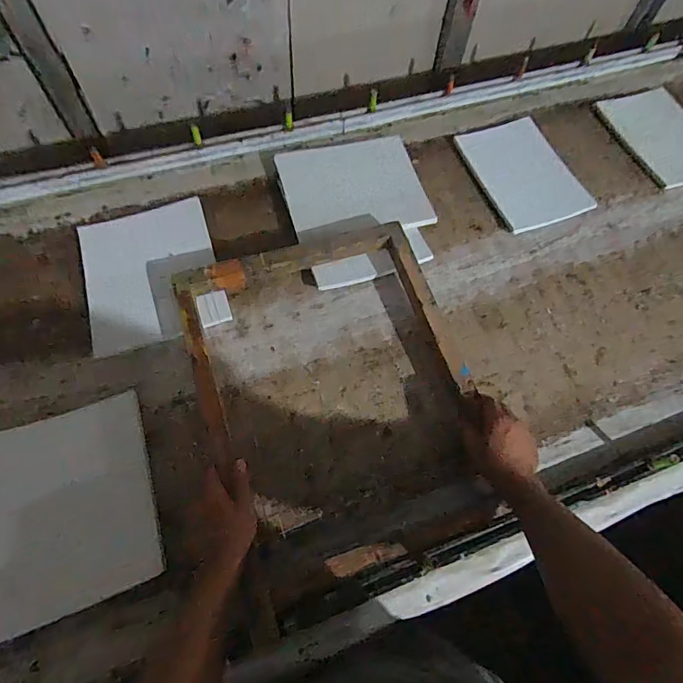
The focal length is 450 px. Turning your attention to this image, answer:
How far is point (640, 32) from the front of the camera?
1.411 metres

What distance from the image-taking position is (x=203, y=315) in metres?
0.749

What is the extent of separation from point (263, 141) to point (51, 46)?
508 millimetres

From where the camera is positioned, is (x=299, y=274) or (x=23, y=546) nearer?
(x=23, y=546)

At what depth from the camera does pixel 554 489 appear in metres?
0.664

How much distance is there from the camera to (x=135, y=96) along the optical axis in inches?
43.12

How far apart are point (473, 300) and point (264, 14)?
846mm

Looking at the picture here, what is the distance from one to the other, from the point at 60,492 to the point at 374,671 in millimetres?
485

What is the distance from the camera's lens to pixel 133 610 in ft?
1.867

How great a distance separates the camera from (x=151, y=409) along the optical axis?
0.687 meters

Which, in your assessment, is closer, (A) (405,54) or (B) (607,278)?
(B) (607,278)

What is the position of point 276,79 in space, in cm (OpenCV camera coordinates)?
(-17.2, -69.1, 118.3)

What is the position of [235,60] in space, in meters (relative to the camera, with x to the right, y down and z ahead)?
(-0.263, -0.698, 1.115)

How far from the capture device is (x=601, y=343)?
76.6cm

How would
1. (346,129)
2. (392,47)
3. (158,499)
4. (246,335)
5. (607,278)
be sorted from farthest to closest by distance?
(392,47) → (346,129) → (607,278) → (246,335) → (158,499)

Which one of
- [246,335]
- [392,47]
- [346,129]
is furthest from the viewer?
[392,47]

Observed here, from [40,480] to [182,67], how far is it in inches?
38.29

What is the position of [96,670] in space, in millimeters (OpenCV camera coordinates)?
(-293, 394, 538)

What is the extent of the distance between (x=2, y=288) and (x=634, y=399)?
106.1 centimetres

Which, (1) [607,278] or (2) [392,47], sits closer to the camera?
(1) [607,278]

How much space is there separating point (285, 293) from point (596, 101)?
2.715 ft

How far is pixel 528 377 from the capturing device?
749 millimetres

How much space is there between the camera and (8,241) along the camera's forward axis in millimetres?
787
